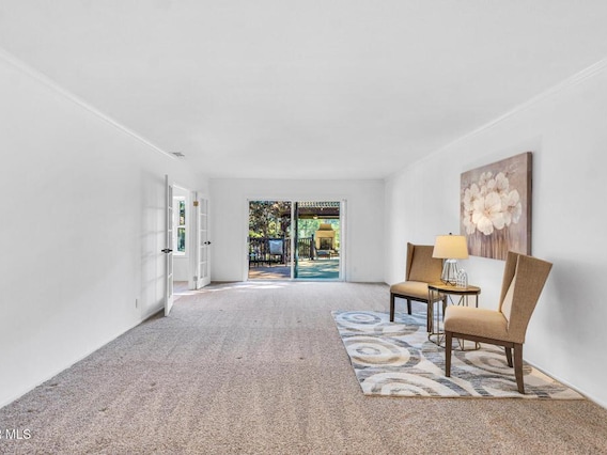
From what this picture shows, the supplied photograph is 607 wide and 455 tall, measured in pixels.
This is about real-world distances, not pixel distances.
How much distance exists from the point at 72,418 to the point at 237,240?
5716 millimetres

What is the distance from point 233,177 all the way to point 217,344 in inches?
188

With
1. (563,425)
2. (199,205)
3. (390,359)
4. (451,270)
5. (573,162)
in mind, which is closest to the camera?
(563,425)

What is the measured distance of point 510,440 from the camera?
202 cm

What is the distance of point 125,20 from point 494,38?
212 cm

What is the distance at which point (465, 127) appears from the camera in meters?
3.93

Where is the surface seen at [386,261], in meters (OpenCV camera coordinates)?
(1.80, 0.73, 7.73)

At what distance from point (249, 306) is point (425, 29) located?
439cm

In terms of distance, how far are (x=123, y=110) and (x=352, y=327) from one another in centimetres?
340

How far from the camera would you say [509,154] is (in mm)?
3468

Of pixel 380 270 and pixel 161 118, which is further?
pixel 380 270

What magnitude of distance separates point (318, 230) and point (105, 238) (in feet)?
31.2

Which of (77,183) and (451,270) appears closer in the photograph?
(77,183)

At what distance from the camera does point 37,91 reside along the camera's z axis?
2596 mm

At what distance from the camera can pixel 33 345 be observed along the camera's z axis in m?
2.56

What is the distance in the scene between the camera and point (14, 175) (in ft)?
7.76

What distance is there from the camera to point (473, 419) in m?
2.24

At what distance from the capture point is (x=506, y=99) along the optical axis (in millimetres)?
3105

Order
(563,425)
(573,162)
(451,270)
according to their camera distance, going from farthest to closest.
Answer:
(451,270) > (573,162) > (563,425)

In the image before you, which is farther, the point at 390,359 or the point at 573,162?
the point at 390,359

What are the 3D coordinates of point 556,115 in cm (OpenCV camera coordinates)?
(204, -90, 289)

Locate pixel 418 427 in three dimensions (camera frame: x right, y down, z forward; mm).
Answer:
(688, 1201, 2127)

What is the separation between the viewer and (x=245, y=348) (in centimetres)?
348
